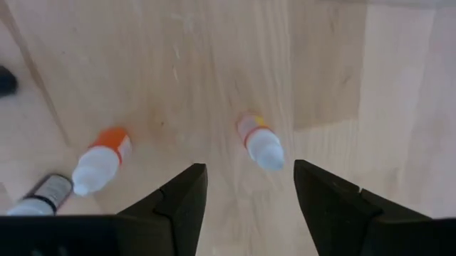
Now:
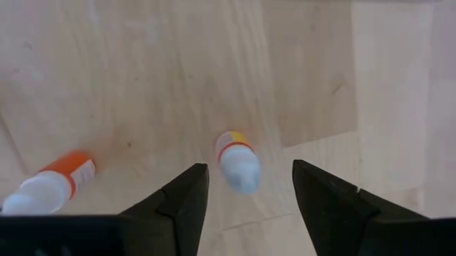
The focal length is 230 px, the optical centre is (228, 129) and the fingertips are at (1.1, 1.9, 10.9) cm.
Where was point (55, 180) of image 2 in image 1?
[107, 154]
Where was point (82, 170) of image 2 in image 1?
[123, 145]
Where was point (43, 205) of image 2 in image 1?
[101, 176]
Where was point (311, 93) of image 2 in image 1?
[322, 84]
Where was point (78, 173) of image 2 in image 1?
[121, 147]
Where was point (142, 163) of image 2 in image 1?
[173, 140]
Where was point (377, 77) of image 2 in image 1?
[380, 72]
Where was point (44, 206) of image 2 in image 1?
[102, 176]
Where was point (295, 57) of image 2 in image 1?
[313, 52]
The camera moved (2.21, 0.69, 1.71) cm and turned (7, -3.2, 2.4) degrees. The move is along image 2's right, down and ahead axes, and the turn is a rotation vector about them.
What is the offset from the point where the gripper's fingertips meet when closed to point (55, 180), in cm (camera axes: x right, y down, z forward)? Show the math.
Same point in image 1: (107, 154)
Lens distortion: small
With the camera's turn undone = (107, 154) rotated by (-7, 3.2, -2.4) degrees = (122, 187)
Disparity in x = 122 − 55 = 67 px
Pixels from centre = 122 − 228 = -106 px
Depth = (focal length × move right − pixels from centre × move ahead) / disparity = (230 × 2.21 − (-106) × 1.71) / 67 = (508.3 − (-181.26)) / 67 = 689.56 / 67 = 10.3 cm
Right of the camera ≈ -7.9 cm
Down from the camera ≈ 2.3 cm
From the fingertips = (right, down, depth) − fingertips = (-7.9, 2.3, 10.3) − (1.1, 1.9, 10.9) = (-9.0, 0.4, -0.6) cm
Between the fingers? no
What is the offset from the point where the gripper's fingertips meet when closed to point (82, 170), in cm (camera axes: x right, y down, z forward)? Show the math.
Same point in image 1: (123, 145)
Lens distortion: small
With the camera's turn undone = (123, 145) rotated by (-7, 3.2, -2.4) degrees = (138, 177)
Disparity in x = 138 − 82 = 56 px
Pixels from centre = 138 − 228 = -90 px
Depth = (focal length × move right − pixels from centre × move ahead) / disparity = (230 × 2.21 − (-90) × 1.71) / 56 = (508.3 − (-153.9)) / 56 = 662.2 / 56 = 11.8 cm
Right of the camera = (x − centre x) × depth / focal length = (82 − 228) × 11.8 / 230 = -7.5 cm
Down from the camera = (y − centre y) × depth / focal length = (170 − 129) × 11.8 / 230 = 2.1 cm
From the fingertips = (right, down, depth) − fingertips = (-7.5, 2.1, 11.8) − (1.1, 1.9, 10.9) = (-8.6, 0.2, 0.9) cm
Between the fingers? no
